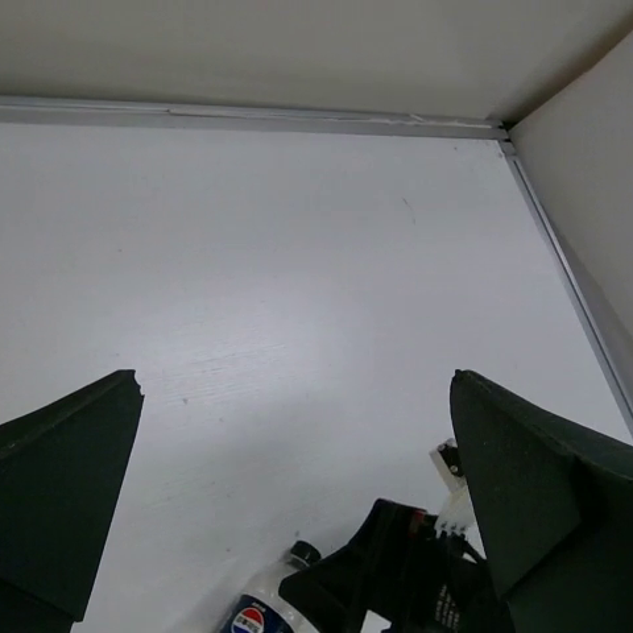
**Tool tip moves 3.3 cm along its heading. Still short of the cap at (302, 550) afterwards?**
yes

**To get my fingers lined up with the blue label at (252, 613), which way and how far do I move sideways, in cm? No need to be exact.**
left by 5 cm

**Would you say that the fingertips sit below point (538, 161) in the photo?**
yes

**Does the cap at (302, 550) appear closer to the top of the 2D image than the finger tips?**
no

